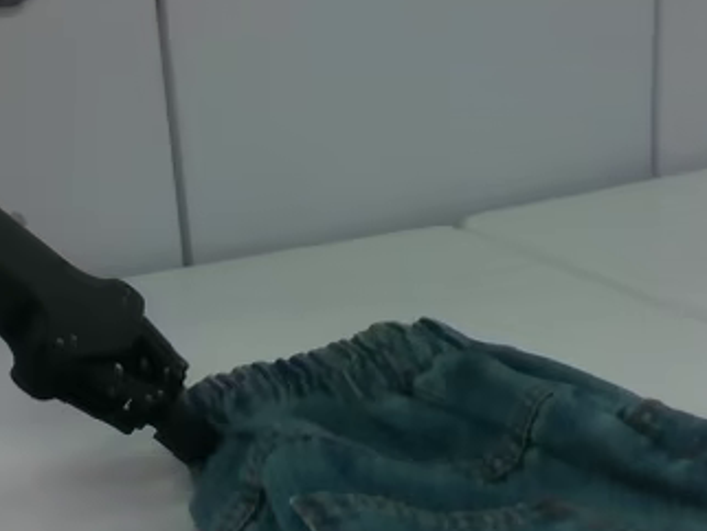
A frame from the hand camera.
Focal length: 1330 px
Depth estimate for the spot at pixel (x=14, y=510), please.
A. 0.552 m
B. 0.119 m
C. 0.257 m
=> A. 0.552 m
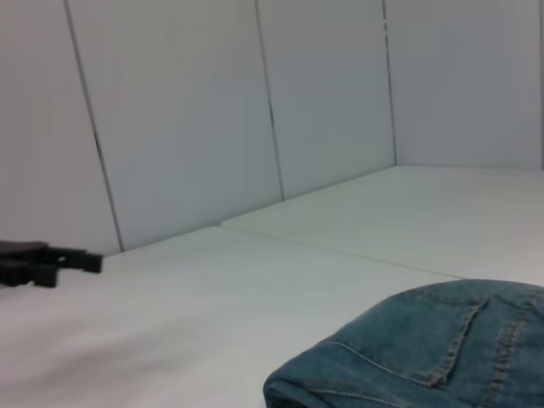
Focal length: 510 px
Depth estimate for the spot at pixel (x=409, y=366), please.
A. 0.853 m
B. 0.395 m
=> B. 0.395 m
